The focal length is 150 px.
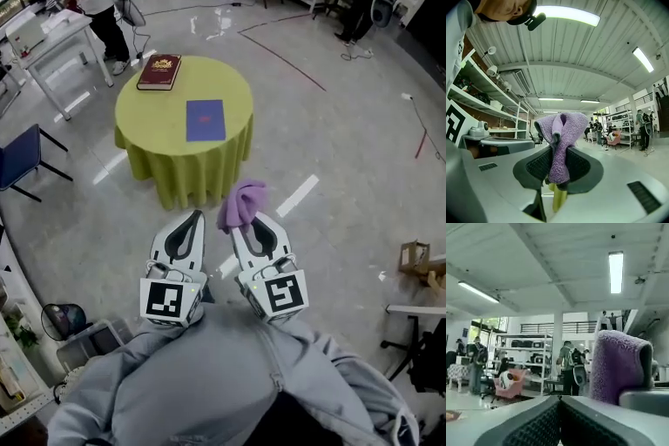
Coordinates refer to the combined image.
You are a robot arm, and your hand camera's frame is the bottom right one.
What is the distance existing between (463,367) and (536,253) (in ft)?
12.617

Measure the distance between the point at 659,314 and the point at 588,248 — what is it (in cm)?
378.1

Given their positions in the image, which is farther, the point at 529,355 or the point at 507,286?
the point at 529,355

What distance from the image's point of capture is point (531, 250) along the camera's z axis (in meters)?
2.308

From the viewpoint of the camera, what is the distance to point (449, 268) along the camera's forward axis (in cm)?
281.0

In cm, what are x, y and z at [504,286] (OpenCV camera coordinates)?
(-142.2, -127.1, 386.9)

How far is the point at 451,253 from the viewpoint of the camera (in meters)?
2.457

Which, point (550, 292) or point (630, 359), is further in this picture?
point (550, 292)

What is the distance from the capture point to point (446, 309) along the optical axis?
4730 millimetres

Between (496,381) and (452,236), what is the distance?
3382mm

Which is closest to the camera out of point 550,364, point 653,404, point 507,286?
point 653,404

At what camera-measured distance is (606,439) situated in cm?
6.5

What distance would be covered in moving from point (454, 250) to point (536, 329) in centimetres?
311.0

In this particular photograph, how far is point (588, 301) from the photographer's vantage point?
460.1 cm

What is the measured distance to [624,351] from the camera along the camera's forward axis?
0.447 ft

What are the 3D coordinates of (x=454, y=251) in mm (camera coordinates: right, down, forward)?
(-2025, -1584, 2428)

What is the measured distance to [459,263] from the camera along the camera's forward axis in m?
2.797

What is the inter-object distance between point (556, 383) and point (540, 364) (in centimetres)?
84.5

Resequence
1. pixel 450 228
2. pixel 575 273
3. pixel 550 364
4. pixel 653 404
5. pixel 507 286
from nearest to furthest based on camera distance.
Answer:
pixel 653 404 < pixel 450 228 < pixel 575 273 < pixel 507 286 < pixel 550 364

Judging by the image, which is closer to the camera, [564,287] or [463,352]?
[564,287]

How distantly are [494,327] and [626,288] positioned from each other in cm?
420.0

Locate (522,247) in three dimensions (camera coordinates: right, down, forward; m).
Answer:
(-0.556, -1.378, 2.201)

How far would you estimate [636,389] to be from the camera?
11.9 cm
